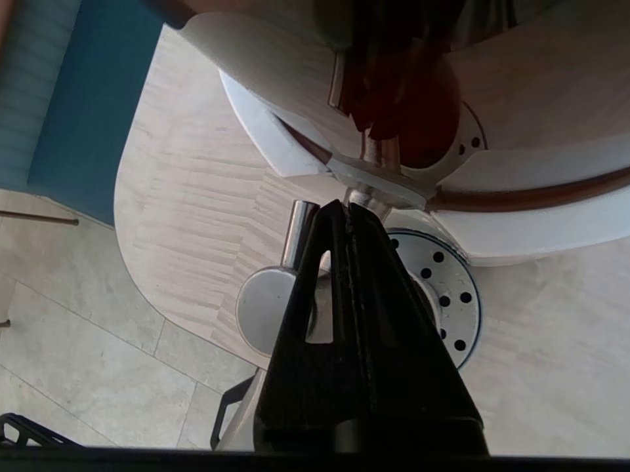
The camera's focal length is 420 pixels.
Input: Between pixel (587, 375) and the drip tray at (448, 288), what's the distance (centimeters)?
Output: My estimate is 12.1 centimeters.
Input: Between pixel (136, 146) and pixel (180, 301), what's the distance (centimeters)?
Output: My estimate is 18.4 centimeters.
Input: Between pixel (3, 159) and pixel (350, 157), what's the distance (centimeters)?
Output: My estimate is 107.9 centimeters.
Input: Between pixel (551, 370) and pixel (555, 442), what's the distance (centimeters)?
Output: My estimate is 5.2 centimeters.
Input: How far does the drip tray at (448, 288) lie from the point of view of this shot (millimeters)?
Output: 301 millimeters or so.
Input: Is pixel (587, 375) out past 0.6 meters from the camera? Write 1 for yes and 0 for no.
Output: 0
